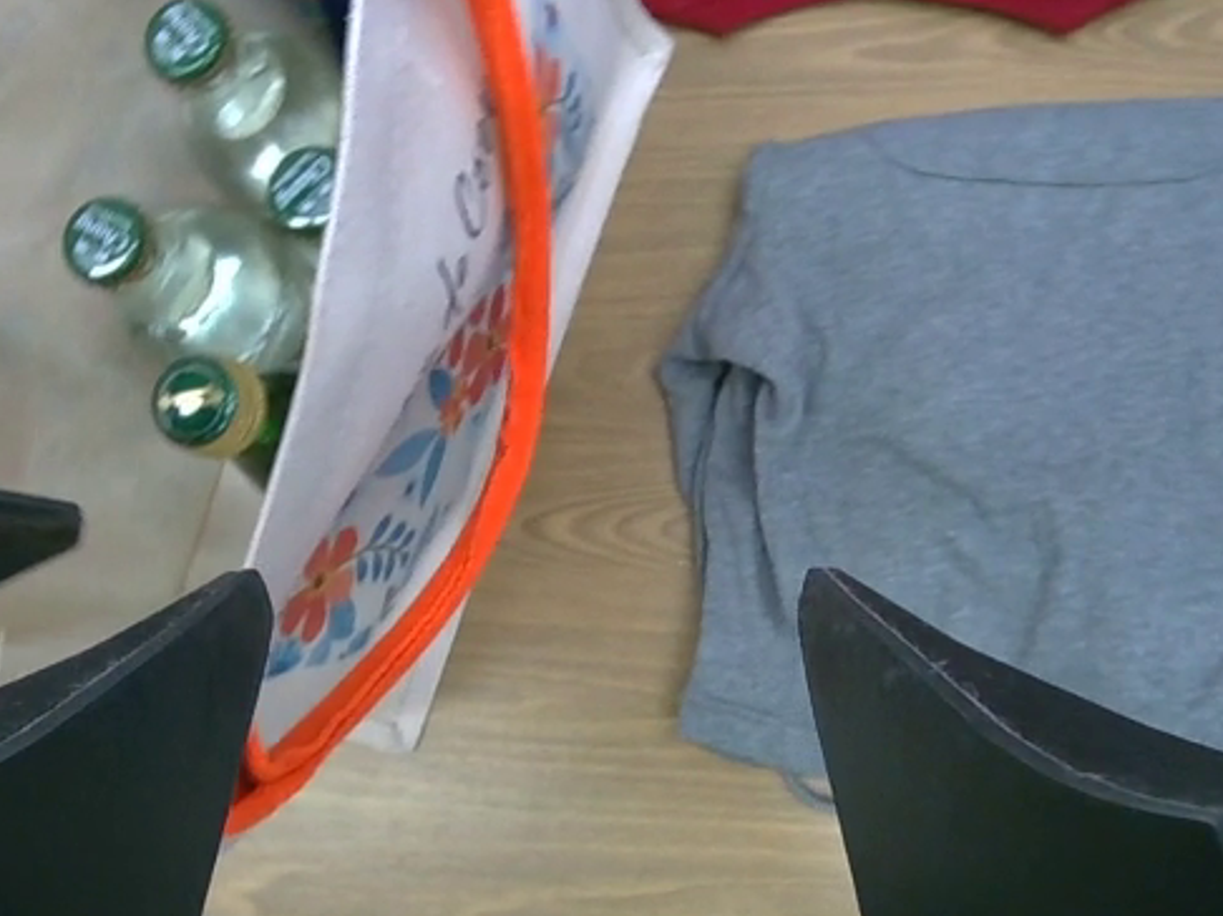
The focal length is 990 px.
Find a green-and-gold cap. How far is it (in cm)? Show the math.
Pixel: (212, 408)
Endpoints: (152, 396), (266, 415)
Apparent size = sqrt((266 - 152)^2 + (415 - 396)^2) = 116 px
Actual size ≈ 3.0 cm
Distance = focal length * actual size / apparent size = 990 * 3.0 / 116 = 25.6 cm
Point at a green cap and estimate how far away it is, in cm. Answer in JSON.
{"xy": [189, 31], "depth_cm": 29.6}
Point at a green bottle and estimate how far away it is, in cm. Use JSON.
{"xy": [262, 94], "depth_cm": 31.9}
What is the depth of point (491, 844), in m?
0.43
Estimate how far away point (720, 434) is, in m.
0.41
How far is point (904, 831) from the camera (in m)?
0.11
